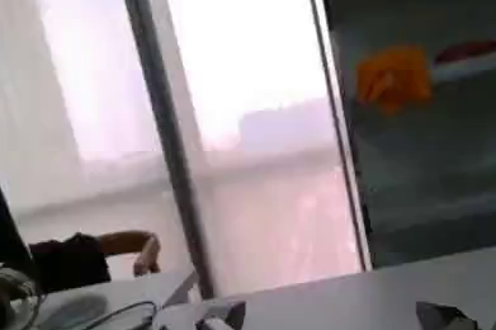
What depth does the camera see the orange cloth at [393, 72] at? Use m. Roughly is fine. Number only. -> 1.05
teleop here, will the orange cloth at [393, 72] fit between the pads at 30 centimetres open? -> yes
